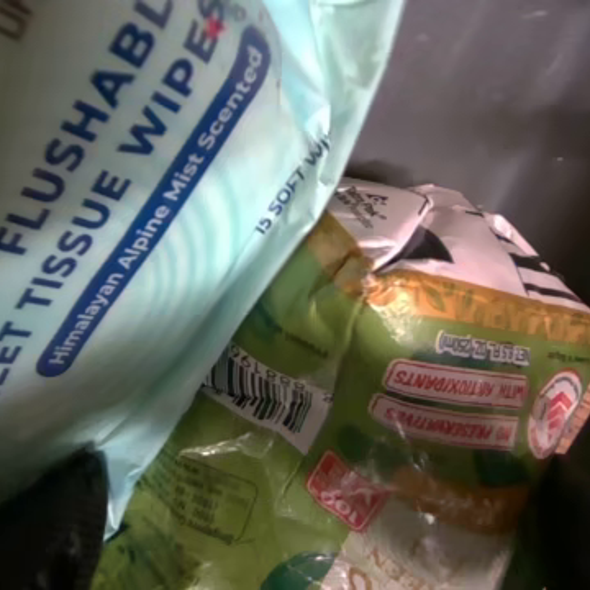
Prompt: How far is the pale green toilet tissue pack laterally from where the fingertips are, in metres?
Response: left 0.028 m

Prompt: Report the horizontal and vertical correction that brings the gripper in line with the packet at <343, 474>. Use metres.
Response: right 0.006 m, up 0.015 m

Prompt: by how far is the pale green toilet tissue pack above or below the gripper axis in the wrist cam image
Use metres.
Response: up 0.059 m

